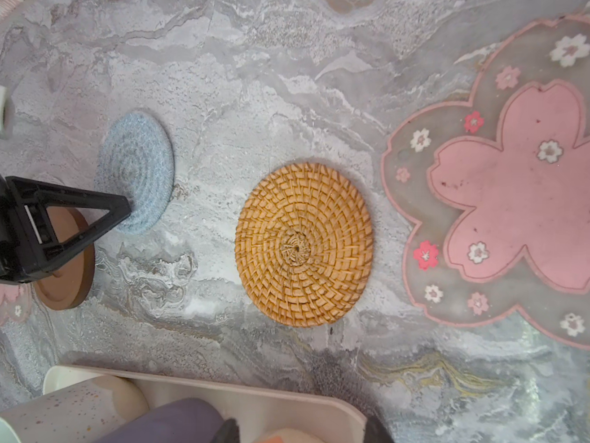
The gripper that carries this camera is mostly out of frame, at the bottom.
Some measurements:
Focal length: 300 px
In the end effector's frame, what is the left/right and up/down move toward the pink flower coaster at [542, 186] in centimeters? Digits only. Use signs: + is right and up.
[12.6, 5.0]
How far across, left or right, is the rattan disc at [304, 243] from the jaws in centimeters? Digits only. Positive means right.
0.6
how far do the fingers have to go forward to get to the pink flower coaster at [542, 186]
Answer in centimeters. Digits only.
9.1
